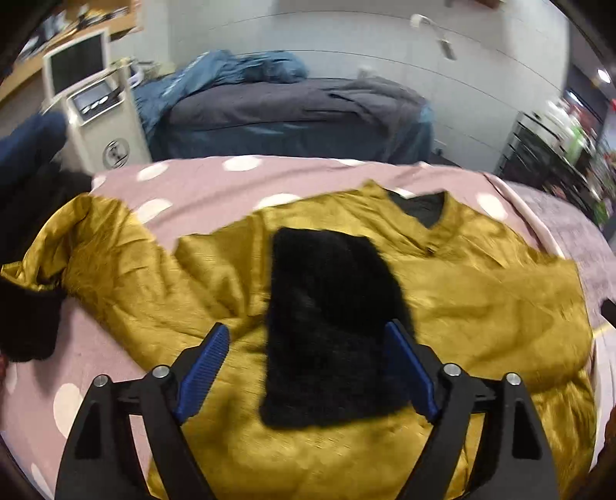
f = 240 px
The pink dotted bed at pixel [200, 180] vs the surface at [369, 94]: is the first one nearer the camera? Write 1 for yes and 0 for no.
1
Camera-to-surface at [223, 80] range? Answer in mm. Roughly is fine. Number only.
1082
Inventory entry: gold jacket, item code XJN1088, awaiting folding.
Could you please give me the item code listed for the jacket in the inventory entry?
The item code listed for the jacket is XJN1088.
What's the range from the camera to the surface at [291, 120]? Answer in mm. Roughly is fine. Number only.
740
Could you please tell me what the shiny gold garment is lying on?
A pink surface with white dots
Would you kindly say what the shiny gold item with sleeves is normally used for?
Wearing as clothing
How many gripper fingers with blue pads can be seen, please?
Two
